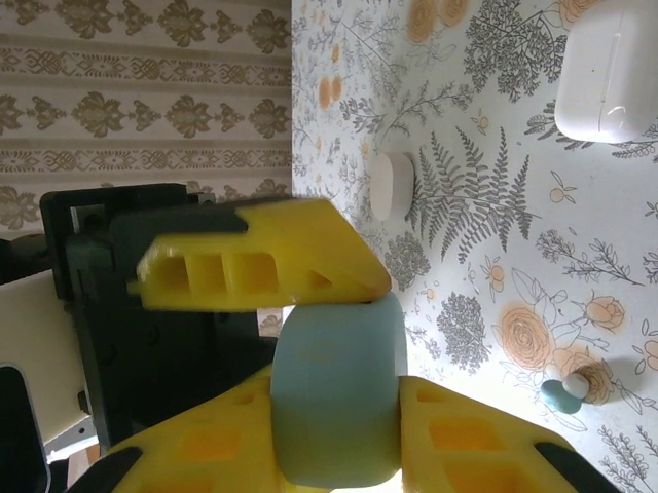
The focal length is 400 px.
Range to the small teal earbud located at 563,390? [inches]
Looks like 8.5 in.

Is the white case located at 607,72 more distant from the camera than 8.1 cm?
Yes.

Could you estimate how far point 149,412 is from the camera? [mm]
130 mm or so.

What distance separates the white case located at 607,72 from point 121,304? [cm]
It's about 20.6 cm.

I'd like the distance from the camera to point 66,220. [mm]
Looks like 120 mm.

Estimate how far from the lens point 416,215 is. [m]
It's 0.348 m away.

